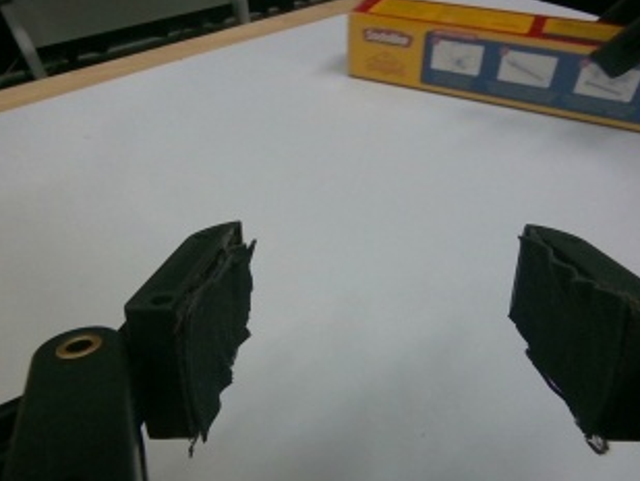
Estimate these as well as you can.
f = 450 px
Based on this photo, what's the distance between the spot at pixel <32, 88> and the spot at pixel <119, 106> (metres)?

0.111 metres.

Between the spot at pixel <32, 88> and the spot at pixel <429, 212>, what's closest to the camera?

The spot at pixel <429, 212>.

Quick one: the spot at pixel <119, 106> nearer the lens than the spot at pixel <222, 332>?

No.

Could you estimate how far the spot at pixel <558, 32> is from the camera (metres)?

0.316 metres.

